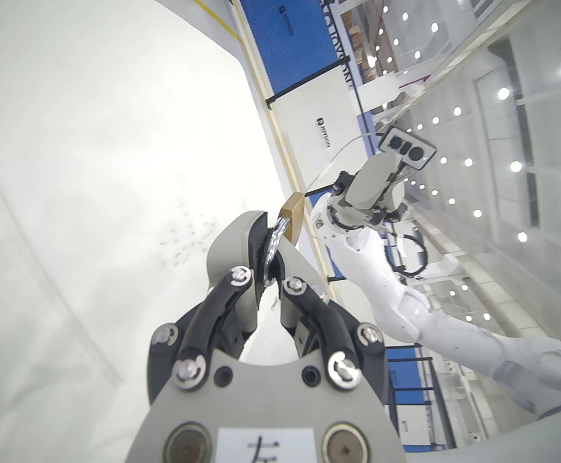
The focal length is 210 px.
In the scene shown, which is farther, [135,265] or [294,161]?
[294,161]

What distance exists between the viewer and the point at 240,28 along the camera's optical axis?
248.2cm

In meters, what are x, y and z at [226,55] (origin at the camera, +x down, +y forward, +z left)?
(-0.439, 0.502, 0.115)

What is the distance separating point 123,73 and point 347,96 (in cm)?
296.5

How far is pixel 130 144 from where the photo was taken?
0.744ft

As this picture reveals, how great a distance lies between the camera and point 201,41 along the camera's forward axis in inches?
15.90

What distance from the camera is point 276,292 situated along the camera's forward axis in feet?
1.630

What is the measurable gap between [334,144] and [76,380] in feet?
10.268

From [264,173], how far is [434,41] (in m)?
9.542

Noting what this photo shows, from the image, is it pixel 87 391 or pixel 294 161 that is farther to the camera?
pixel 294 161

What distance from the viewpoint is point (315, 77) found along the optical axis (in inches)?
101.27

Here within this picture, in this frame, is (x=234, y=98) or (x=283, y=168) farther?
(x=283, y=168)

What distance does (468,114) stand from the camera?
583.3 cm

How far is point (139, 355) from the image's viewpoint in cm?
19.4

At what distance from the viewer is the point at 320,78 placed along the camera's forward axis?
8.388ft

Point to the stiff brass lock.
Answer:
[295,214]

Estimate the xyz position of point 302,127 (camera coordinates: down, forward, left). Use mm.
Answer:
(-1438, 2875, -406)

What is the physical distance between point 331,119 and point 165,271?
9.946 ft
